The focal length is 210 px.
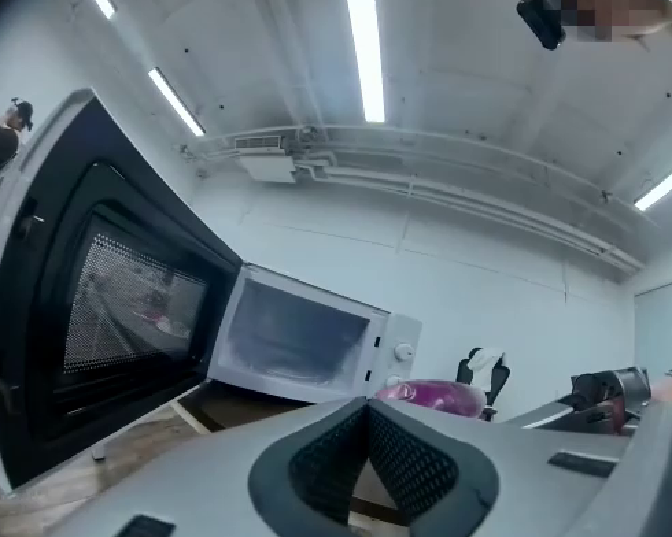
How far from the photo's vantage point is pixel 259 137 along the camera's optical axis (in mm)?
2710

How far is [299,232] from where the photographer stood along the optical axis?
299.9cm

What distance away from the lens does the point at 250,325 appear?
61.0 centimetres

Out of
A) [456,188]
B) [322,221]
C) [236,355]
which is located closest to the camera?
[236,355]

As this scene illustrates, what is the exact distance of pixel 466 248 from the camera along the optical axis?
2.339 m

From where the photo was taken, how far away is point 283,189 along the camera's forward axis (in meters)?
3.394

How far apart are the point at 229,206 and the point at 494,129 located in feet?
13.808

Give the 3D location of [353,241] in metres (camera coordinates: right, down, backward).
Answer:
(0.221, -0.357, -2.740)

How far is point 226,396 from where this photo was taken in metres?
0.331

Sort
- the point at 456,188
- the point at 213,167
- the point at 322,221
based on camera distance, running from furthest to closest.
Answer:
1. the point at 213,167
2. the point at 322,221
3. the point at 456,188

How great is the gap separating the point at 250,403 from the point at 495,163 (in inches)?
128.57

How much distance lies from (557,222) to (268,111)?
408.2 cm

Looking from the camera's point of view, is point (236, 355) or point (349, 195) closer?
point (236, 355)

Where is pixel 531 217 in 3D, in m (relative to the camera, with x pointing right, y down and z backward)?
(2.253, -0.688, -1.784)

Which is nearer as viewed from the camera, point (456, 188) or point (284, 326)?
point (284, 326)

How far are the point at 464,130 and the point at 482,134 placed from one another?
24.5cm

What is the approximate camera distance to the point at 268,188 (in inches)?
137.57

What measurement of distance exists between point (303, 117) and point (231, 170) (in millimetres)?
2060

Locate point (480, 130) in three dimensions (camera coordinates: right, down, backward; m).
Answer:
(1.762, -1.857, -2.044)

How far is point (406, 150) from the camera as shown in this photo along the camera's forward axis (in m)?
2.442

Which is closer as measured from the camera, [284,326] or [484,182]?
[284,326]

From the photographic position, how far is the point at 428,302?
87.58 inches

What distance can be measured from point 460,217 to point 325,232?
6.153 feet
